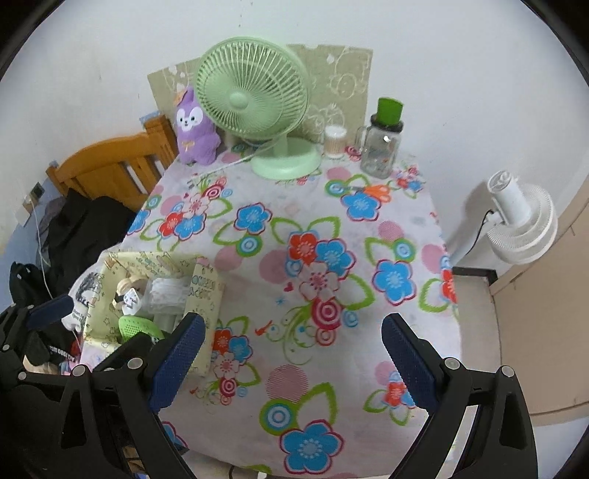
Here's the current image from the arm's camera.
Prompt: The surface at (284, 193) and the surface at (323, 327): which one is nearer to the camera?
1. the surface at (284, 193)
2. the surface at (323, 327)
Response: 2

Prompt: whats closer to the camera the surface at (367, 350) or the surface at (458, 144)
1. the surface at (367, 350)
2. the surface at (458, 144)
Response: 1

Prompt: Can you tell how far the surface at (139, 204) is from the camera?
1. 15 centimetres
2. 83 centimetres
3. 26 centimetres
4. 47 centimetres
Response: 2

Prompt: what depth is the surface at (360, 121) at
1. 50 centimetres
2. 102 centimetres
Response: 1

